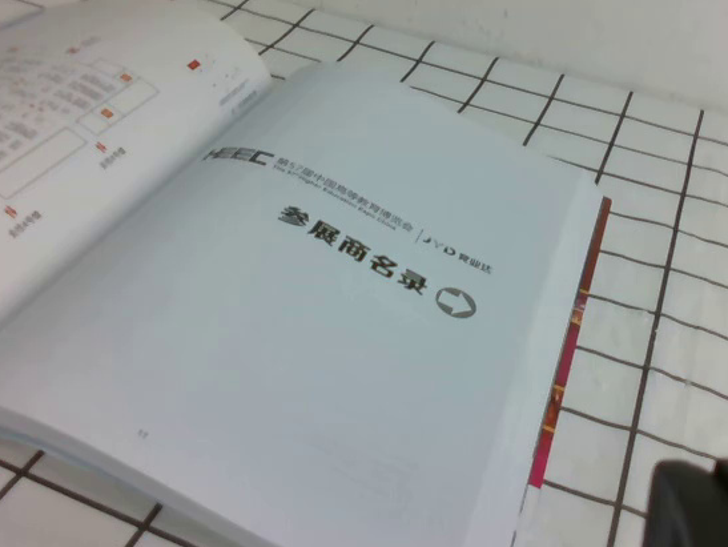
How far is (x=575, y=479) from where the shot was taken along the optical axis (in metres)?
0.295

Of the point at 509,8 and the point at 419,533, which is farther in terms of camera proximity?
the point at 509,8

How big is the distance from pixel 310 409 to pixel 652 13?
1.201 ft

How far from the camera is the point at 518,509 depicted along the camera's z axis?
27.9cm

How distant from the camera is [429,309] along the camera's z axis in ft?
1.141

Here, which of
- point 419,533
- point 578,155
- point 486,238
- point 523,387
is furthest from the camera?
point 578,155

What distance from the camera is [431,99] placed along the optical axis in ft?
1.698

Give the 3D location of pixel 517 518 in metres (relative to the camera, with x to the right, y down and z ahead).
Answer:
(0.053, 0.086, 0.279)

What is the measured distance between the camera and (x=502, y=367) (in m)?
0.330

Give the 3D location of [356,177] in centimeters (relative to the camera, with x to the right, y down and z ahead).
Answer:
(-0.4, -4.8, 40.9)

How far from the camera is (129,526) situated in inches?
10.54

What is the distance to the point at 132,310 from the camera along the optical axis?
0.318m

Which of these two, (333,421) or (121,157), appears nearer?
(333,421)

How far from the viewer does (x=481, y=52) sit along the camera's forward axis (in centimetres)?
57.5

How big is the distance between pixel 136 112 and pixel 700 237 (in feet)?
0.975

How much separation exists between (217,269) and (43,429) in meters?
0.108

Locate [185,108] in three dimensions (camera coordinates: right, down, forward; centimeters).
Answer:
(-9.3, -8.6, 43.0)

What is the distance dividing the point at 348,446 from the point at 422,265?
11.1 cm

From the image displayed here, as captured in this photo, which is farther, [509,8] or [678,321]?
[509,8]

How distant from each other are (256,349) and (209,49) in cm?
22.2

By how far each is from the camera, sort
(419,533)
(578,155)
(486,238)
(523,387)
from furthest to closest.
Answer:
(578,155) > (486,238) > (523,387) > (419,533)

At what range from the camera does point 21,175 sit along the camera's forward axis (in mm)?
359

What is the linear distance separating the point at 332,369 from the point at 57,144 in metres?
0.171
